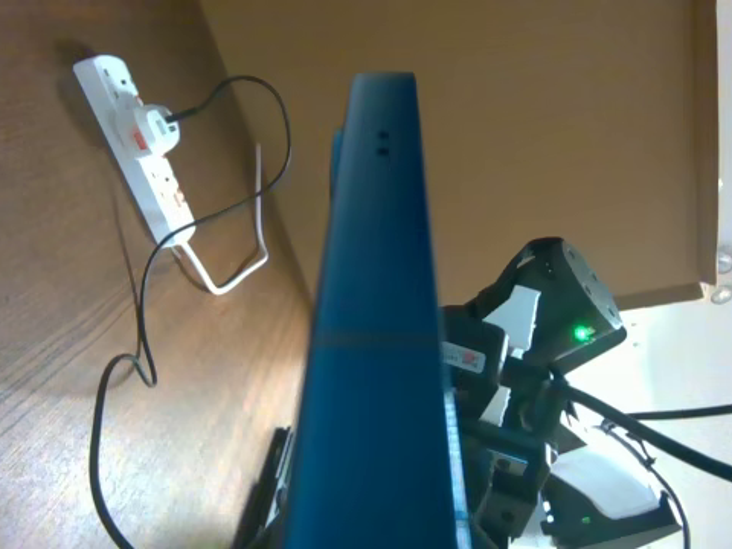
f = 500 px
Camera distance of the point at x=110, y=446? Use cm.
Approx. 44.0 cm

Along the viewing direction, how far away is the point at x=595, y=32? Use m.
Approx. 0.780 m

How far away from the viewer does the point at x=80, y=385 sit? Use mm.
Approx. 424 mm

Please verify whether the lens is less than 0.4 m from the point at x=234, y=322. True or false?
False

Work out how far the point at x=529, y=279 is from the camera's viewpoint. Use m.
Approx. 0.262 m

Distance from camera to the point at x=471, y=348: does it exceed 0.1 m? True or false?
True

